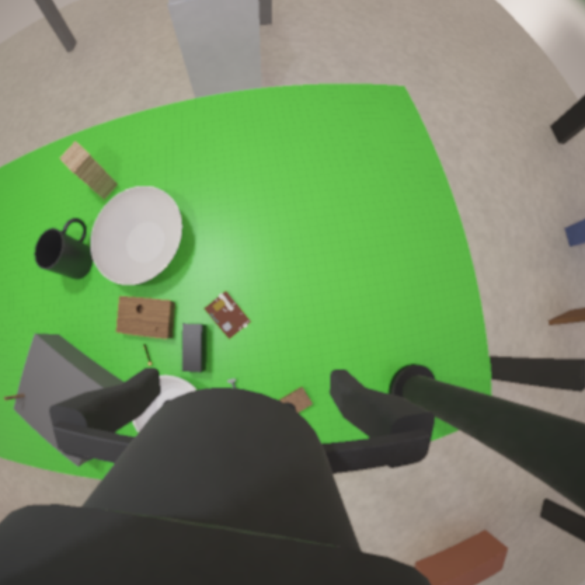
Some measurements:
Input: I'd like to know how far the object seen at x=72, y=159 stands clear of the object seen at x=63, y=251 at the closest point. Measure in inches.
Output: 2.4
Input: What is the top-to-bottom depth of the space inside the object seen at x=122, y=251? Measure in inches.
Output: 2.1
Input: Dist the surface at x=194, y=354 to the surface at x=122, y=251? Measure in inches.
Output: 9.3
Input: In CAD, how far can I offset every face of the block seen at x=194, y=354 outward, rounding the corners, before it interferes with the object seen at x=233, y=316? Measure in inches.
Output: 0.5
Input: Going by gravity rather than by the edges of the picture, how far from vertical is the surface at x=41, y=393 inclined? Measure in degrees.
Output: 90
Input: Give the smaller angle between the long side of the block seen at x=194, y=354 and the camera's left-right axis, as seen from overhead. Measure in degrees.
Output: 90
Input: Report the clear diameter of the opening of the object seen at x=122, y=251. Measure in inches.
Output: 6.8
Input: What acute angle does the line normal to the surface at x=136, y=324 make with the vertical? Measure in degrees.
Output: 0
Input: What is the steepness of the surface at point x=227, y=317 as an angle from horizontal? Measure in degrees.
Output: 10
